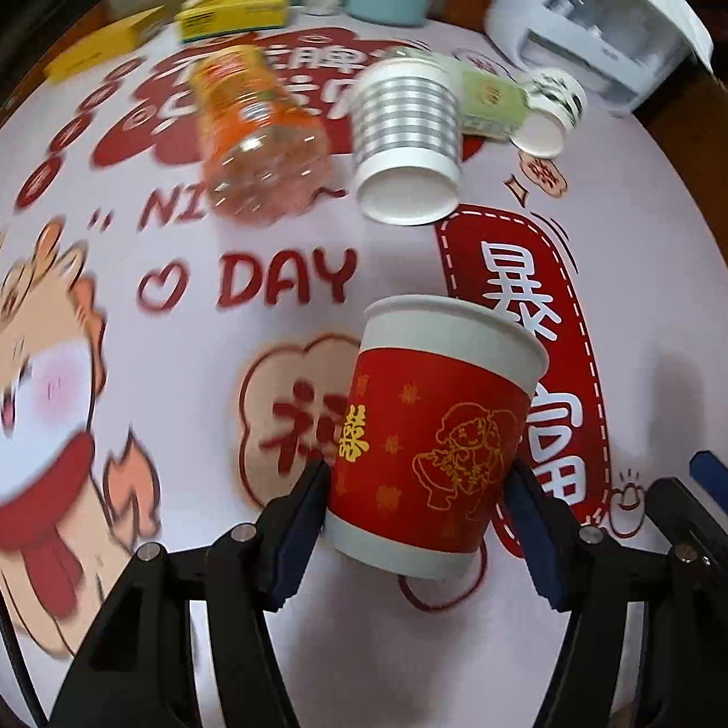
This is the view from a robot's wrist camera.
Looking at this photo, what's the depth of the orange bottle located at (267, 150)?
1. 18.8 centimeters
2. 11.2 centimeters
2
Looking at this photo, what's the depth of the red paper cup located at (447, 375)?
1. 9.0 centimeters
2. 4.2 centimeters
1
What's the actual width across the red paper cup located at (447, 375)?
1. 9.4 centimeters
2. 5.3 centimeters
2
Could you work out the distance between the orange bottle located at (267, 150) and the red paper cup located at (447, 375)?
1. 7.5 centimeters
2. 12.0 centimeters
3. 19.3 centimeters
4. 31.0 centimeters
2
